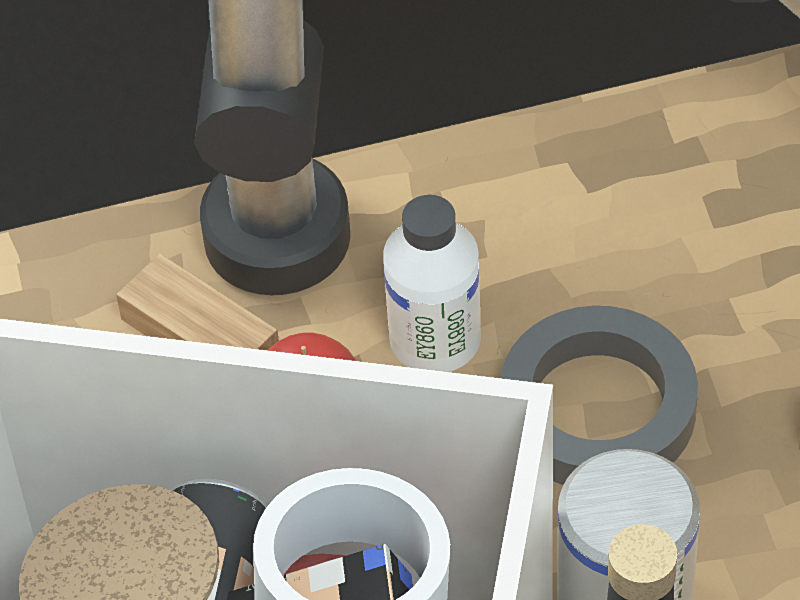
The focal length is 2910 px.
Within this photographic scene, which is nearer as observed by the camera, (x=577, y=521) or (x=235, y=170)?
(x=577, y=521)

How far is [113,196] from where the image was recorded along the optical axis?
2758 millimetres

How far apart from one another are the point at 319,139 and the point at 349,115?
0.04m

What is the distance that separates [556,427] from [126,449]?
0.26 meters

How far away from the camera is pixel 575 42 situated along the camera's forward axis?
285.0cm

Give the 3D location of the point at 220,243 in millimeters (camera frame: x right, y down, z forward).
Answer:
(-107, -34, 1726)

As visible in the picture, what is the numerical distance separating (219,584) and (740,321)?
411 millimetres

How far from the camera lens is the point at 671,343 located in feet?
5.52

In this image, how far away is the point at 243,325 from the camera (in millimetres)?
1700

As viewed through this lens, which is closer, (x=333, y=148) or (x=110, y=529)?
(x=110, y=529)

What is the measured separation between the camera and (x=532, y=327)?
1.69 m

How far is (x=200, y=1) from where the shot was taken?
2.90 m

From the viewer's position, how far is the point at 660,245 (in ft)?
5.76

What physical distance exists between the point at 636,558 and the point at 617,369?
0.43m

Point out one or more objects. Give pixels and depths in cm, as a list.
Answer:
- bottle (432, 287): 163.9 cm
- block (189, 309): 170.8 cm

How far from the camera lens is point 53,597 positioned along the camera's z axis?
57.36 inches

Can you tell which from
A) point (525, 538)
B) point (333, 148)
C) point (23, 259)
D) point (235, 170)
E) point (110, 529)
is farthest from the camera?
point (333, 148)

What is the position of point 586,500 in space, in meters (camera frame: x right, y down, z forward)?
(0.097, 0.105, 1.518)
